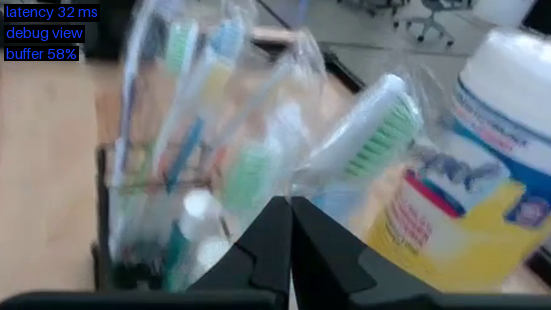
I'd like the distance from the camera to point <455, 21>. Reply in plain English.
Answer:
Relative to the camera, point <455, 21> sits at a depth of 540.7 cm.
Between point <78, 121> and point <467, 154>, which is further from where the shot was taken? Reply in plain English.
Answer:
Looking at point <467, 154> and point <78, 121>, the one further back is point <78, 121>.
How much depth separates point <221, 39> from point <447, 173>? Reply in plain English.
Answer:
Measured from the camera, point <447, 173> sits behind point <221, 39> by 7.7 cm.
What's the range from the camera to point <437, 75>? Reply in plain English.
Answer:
The distance between the lens and point <437, 75> is 368.8 cm.
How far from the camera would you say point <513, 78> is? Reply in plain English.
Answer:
The z-distance from the camera to point <513, 78> is 23.1 cm.
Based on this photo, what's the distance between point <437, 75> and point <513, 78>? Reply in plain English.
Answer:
The 3D distance between point <437, 75> and point <513, 78> comes to 378.4 cm.
